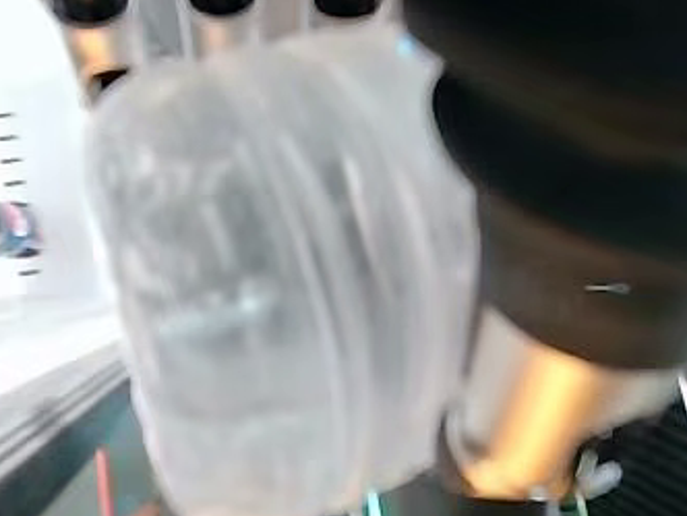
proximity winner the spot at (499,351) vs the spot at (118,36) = the spot at (499,351)
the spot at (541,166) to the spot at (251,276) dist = 2.3 in
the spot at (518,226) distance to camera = 2.9 in
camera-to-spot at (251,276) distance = 4.4 in
